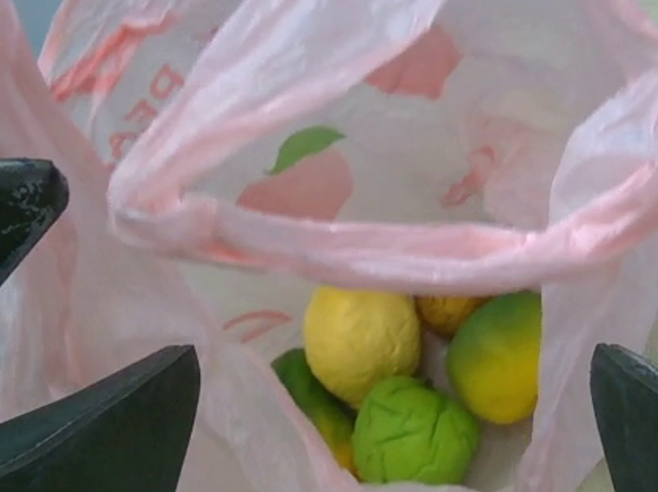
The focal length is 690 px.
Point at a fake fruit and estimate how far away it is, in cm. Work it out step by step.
Location: (360, 342)
Opposite edges: (304, 343), (420, 355)
Size in pixels = sqrt((420 - 304)^2 + (355 - 343)^2) = 117 px
Physical size ≈ 6.9 cm
Depth = focal length * physical size / size in pixels = 690 * 6.9 / 117 = 40.7 cm
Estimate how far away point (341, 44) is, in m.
0.161
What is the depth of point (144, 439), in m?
0.116
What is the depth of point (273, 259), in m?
0.146
